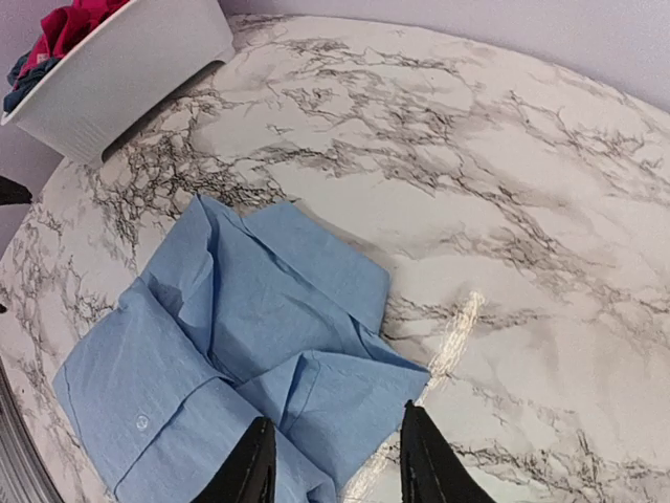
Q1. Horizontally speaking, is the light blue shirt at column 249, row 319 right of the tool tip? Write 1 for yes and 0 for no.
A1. 0

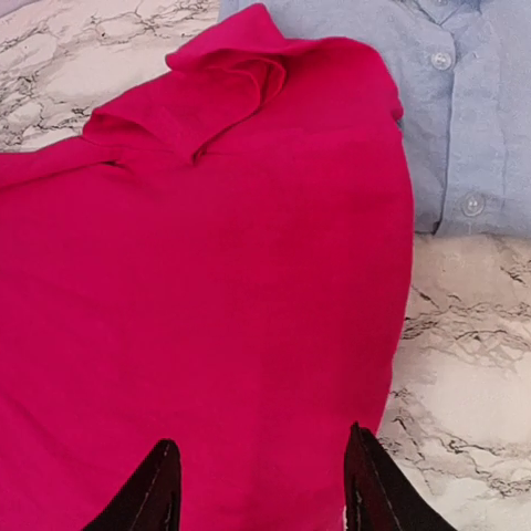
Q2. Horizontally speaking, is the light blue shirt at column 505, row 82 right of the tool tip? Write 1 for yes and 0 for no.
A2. 1

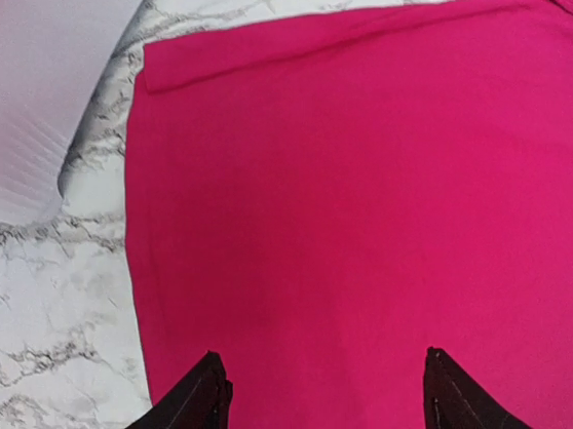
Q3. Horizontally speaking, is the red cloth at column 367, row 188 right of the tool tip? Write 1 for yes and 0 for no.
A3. 1

